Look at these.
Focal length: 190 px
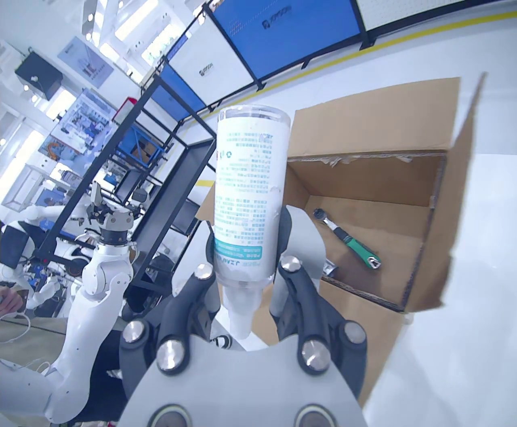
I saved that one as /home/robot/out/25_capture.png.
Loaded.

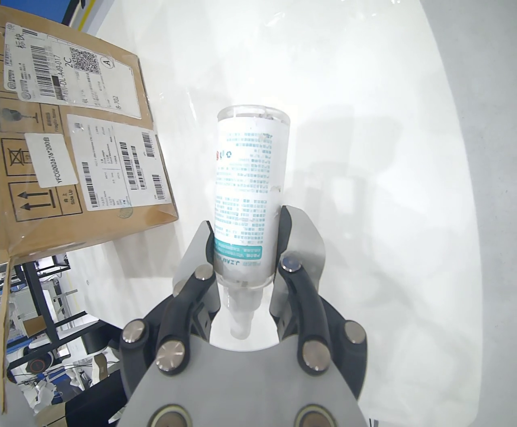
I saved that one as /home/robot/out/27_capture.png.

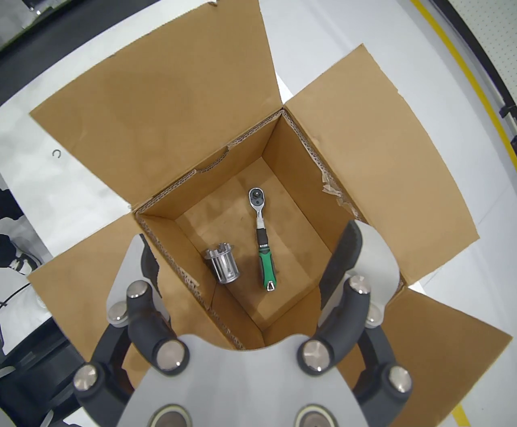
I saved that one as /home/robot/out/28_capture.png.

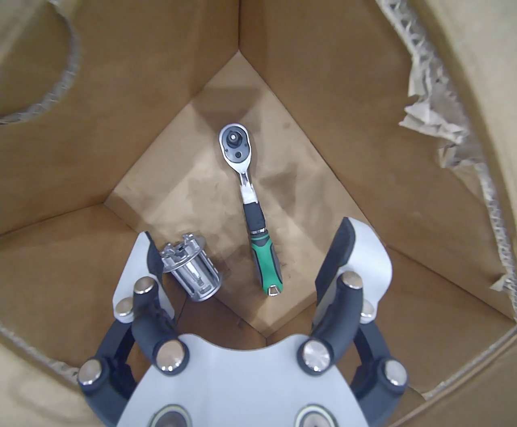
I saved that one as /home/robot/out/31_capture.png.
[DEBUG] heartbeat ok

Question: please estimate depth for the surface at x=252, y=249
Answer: approx. 0.235 metres

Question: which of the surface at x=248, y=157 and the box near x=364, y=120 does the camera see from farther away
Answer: the surface at x=248, y=157

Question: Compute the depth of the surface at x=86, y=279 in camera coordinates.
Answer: approx. 0.145 metres

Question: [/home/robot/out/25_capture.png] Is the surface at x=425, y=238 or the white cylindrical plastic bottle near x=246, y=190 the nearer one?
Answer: the white cylindrical plastic bottle near x=246, y=190

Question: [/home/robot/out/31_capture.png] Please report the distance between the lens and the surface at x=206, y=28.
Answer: approx. 0.119 metres

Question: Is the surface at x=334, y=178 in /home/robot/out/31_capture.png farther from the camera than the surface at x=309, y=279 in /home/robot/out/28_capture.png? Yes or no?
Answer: no

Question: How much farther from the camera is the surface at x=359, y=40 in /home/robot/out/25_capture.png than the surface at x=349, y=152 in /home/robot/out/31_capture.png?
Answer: 1.726 metres

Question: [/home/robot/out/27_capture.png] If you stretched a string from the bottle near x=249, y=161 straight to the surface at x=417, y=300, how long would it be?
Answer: approx. 0.149 metres

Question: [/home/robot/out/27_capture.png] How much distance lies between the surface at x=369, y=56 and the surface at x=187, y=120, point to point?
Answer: approx. 0.187 metres

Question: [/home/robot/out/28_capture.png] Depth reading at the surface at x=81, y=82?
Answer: approx. 0.148 metres

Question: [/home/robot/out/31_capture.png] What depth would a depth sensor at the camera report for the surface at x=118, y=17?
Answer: approx. 0.071 metres

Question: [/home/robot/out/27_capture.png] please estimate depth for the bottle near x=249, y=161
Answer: approx. 0.085 metres

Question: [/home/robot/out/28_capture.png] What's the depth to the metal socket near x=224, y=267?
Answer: approx. 0.345 metres

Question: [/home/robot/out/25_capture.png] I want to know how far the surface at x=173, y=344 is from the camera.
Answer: approx. 0.062 metres

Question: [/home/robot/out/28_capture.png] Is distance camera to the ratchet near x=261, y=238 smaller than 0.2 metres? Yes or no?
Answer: no

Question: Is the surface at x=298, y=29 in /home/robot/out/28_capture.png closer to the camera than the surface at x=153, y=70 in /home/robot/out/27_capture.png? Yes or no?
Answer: no

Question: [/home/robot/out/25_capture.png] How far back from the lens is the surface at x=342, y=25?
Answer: approx. 1.839 metres

